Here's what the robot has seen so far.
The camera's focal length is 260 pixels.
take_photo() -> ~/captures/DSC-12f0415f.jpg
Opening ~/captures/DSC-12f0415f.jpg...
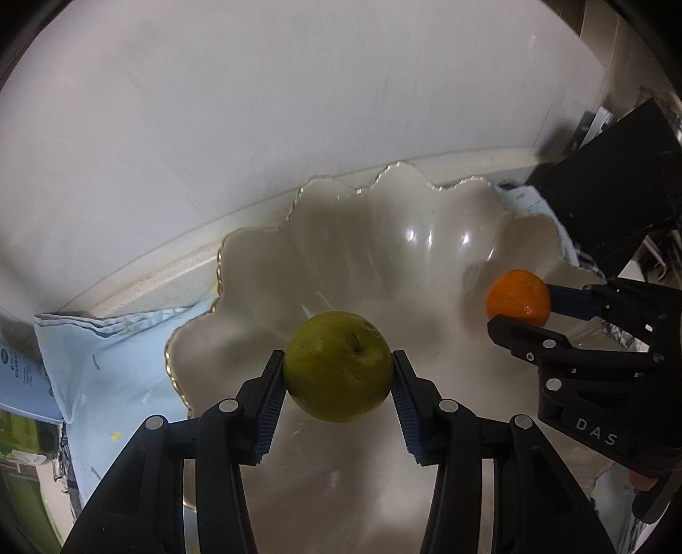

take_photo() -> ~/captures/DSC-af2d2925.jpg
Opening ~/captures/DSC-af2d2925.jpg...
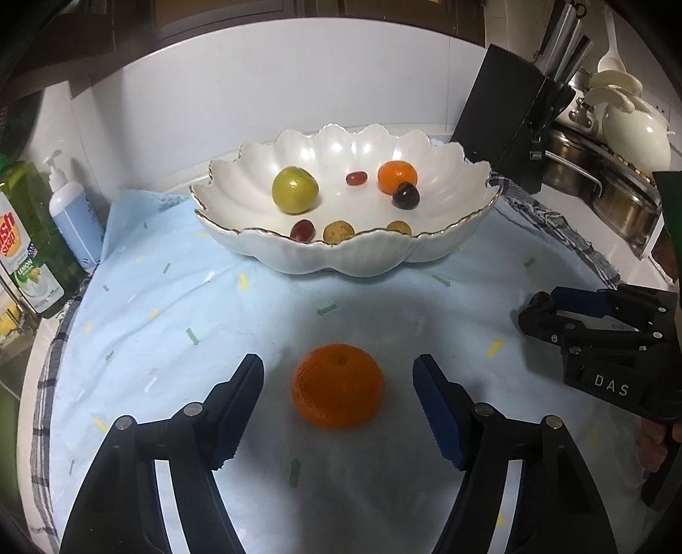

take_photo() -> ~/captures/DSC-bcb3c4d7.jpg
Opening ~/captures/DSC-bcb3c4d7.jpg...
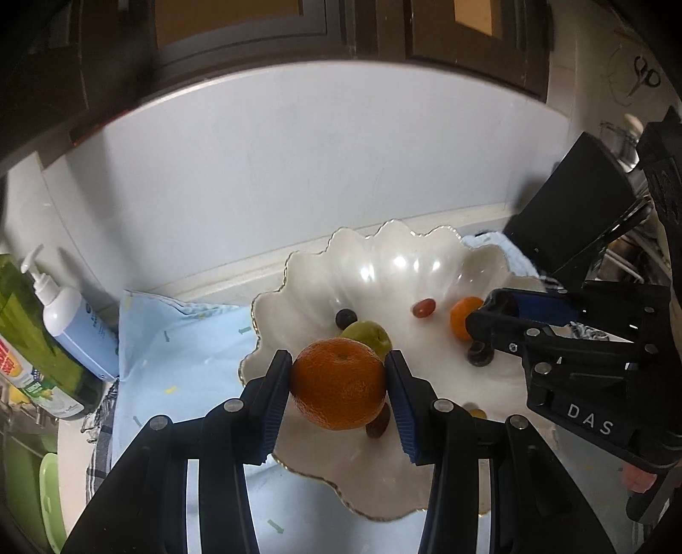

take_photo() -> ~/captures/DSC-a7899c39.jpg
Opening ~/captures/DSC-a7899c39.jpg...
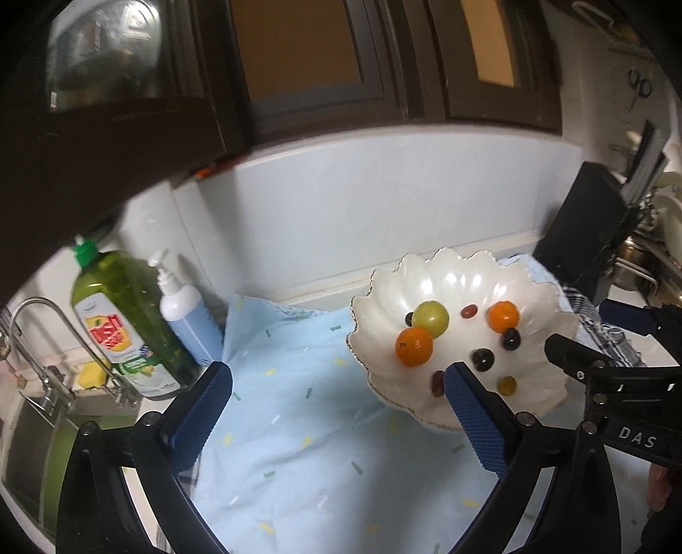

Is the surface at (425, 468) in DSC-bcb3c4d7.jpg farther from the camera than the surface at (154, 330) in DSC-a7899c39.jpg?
no
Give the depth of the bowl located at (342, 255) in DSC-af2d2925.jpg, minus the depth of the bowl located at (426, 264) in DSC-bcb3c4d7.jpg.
-13.9 cm
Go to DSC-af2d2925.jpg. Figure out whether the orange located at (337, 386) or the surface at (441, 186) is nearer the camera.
the orange located at (337, 386)
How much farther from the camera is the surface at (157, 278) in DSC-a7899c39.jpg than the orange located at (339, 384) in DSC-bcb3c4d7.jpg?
19.2 cm
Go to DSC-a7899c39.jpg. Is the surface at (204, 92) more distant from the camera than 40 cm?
no
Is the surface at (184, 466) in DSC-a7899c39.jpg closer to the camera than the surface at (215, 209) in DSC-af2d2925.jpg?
yes
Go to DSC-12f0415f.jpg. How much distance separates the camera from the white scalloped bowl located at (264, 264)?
14.3 cm
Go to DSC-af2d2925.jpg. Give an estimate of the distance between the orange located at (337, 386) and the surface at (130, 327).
19.4 cm
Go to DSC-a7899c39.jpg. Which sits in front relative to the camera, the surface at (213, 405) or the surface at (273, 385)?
the surface at (213, 405)
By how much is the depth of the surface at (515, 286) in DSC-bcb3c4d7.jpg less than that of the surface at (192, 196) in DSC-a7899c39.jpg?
4.4 cm
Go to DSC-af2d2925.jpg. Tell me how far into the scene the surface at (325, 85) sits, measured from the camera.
28.5 cm
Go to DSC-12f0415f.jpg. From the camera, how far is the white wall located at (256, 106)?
10.6 cm
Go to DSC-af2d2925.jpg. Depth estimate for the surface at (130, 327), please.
17.6 cm
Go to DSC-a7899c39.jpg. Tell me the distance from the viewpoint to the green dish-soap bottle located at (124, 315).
22.8 cm
